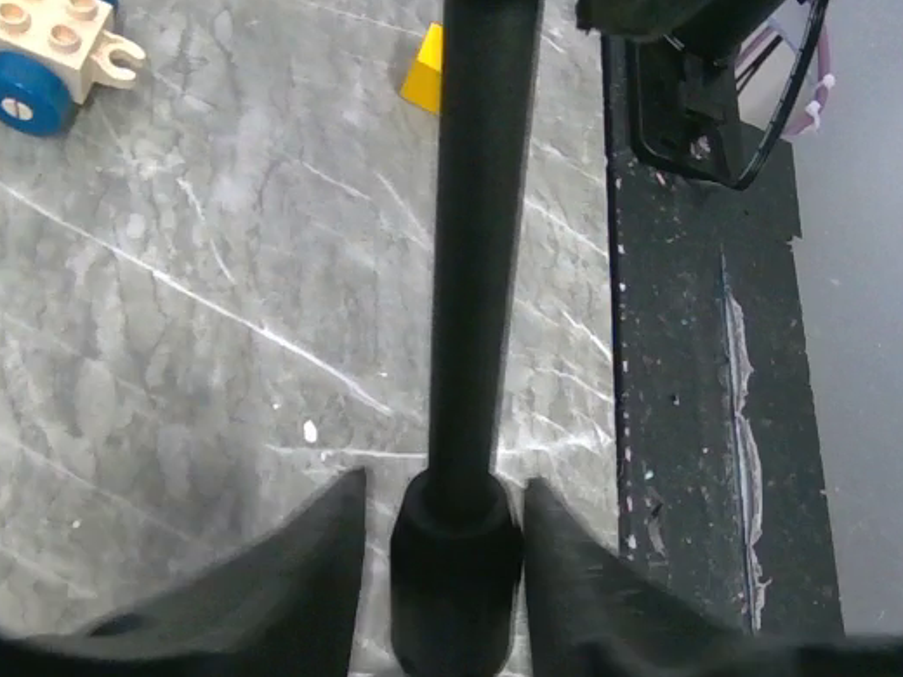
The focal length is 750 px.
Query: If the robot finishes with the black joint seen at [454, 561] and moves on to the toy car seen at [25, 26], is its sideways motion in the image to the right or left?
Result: left
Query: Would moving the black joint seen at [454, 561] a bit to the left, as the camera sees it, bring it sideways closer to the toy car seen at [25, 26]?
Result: yes
